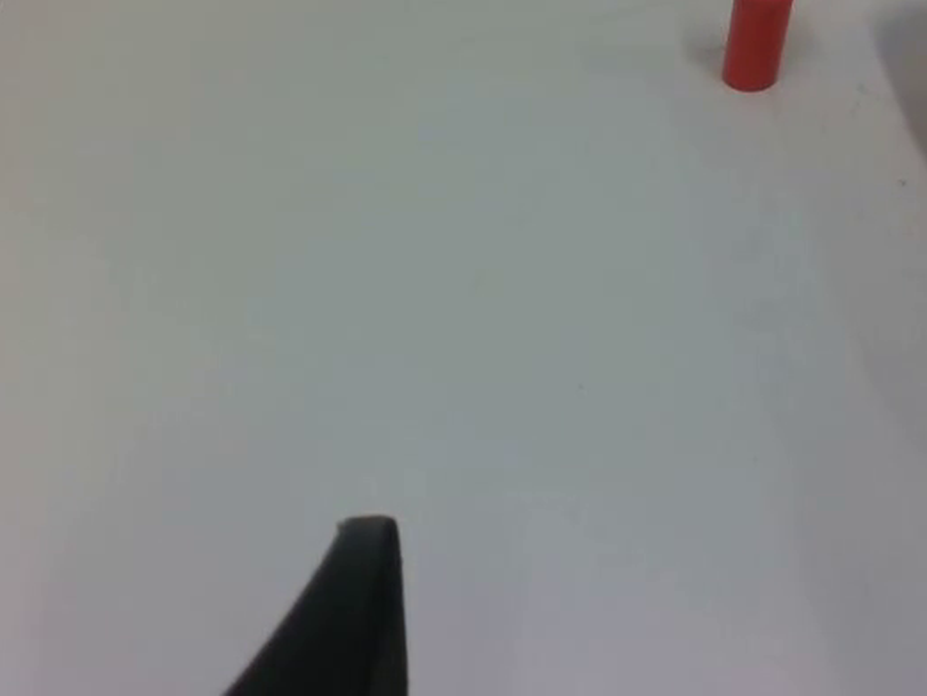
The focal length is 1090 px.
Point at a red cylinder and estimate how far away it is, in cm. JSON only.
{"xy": [757, 29], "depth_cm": 57.2}
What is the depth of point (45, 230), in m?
0.570
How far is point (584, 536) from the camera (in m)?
0.431
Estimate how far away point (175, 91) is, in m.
0.639
